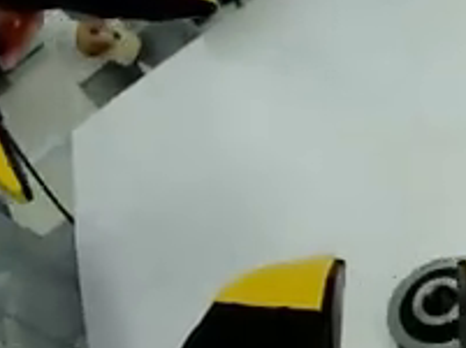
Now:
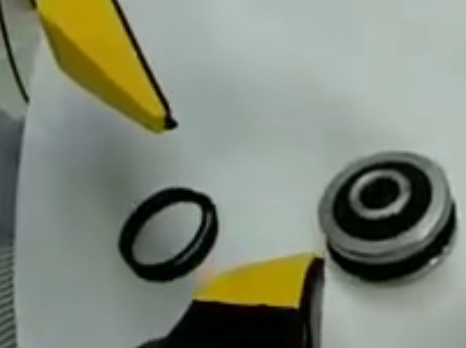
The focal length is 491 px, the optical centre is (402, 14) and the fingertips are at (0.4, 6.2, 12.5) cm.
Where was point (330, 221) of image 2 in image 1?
[397, 325]
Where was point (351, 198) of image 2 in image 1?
[414, 305]
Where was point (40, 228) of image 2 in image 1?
[109, 331]
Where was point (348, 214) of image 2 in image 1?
[413, 320]
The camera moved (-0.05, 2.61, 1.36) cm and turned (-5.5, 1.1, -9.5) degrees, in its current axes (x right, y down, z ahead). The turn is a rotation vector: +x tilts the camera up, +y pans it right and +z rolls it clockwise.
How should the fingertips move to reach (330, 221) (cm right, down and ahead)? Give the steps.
In image 1: (397, 325)
Lens distortion: too large to triangulate
Depth by eye ≈ 14.0 cm
Right of the camera ≈ -2.2 cm
Down from the camera ≈ 6.3 cm
Offset = (right, down, depth) - fingertips = (-2.2, 6.3, 14.0) - (0.4, 6.2, 12.5) = (-2.6, 0.1, 1.5) cm
Between the fingers? maybe
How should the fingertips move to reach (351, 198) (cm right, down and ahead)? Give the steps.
In image 1: (414, 305)
Lens distortion: too large to triangulate
Depth by eye ≈ 14.4 cm
Right of the camera ≈ -1.6 cm
Down from the camera ≈ 5.7 cm
Offset = (right, down, depth) - fingertips = (-1.6, 5.7, 14.4) - (0.4, 6.2, 12.5) = (-2.0, -0.5, 1.9) cm
Between the fingers? no
